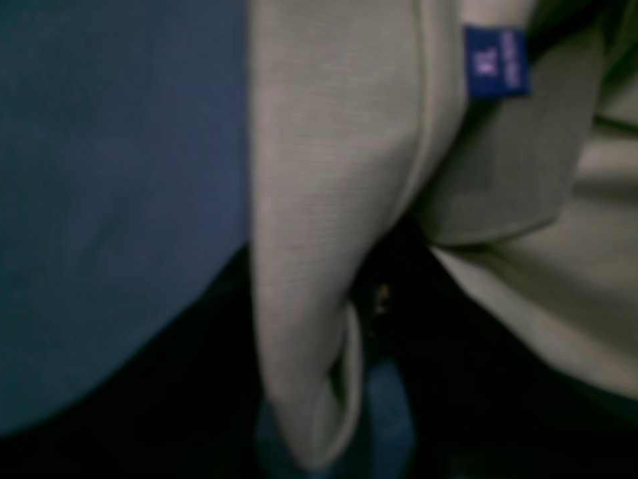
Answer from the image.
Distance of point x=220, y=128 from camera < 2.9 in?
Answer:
No.
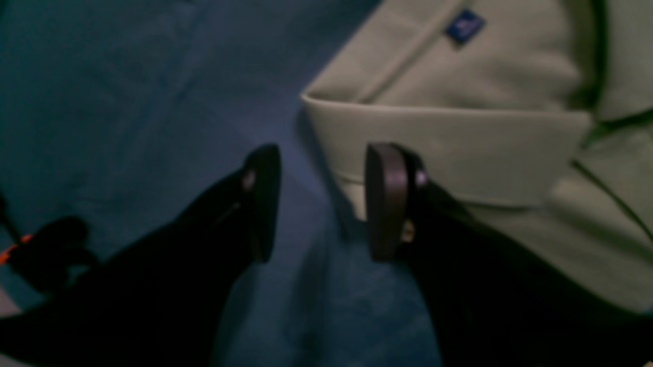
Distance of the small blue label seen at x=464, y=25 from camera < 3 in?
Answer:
No.
